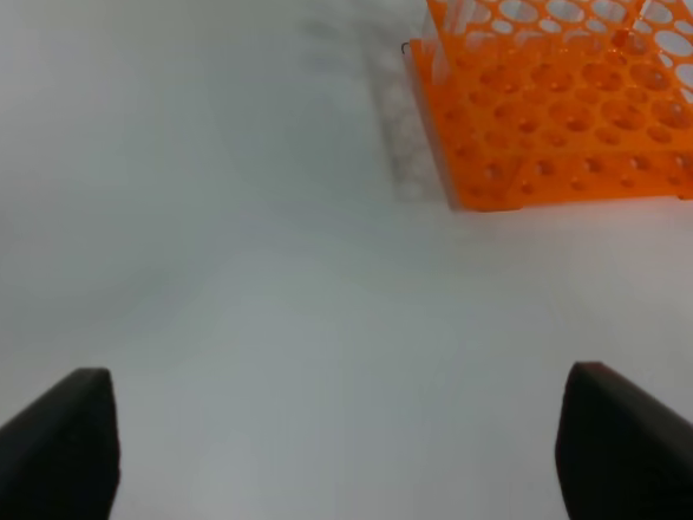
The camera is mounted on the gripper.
The left-right offset of the test tube rack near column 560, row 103 with respect to the end effector is 14.4 cm right.
The forward offset of the test tube rack from the gripper's fingertips along the tool axis is 33.5 cm.
